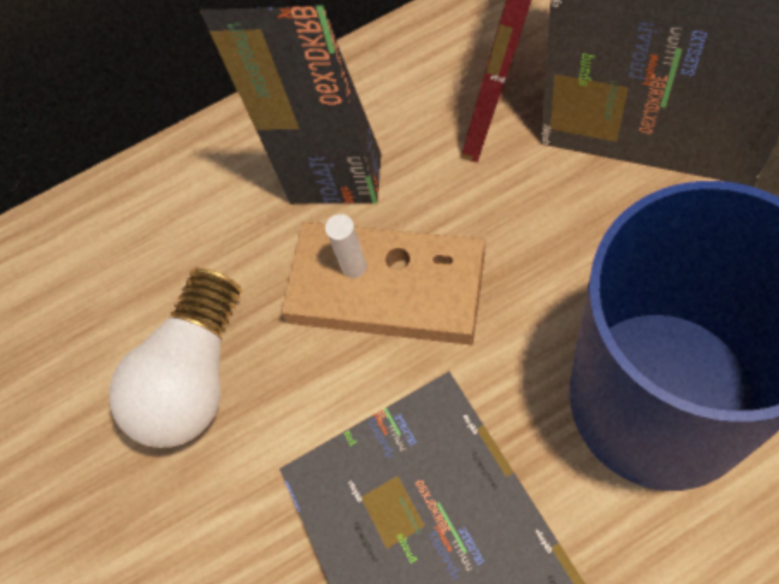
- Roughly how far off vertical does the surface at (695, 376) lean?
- 90 degrees
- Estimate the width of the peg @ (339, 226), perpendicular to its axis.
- 12 millimetres
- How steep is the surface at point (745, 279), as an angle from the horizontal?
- 90 degrees
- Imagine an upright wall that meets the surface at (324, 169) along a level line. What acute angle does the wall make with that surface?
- 0 degrees
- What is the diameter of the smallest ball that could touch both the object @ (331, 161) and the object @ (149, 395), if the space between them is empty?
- 56 millimetres
